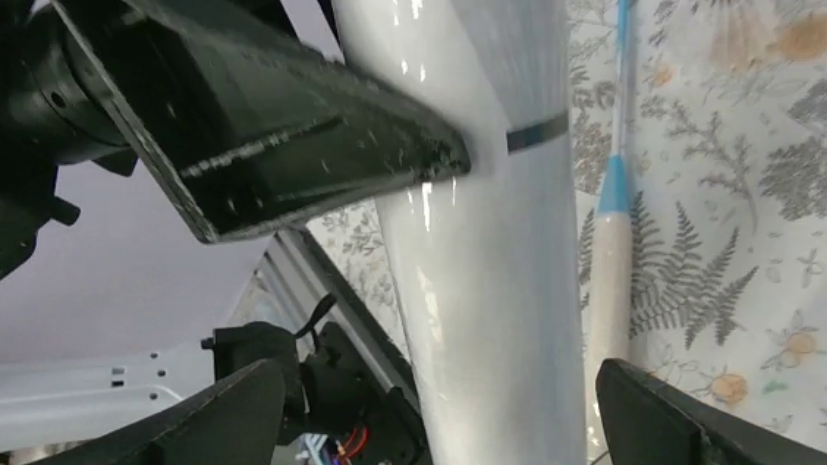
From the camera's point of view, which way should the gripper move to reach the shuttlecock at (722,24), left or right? right
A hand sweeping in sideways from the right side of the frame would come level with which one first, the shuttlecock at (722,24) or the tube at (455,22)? the shuttlecock
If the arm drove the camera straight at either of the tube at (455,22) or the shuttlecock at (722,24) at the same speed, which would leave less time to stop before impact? the tube
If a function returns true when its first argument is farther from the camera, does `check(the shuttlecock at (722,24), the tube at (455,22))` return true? yes
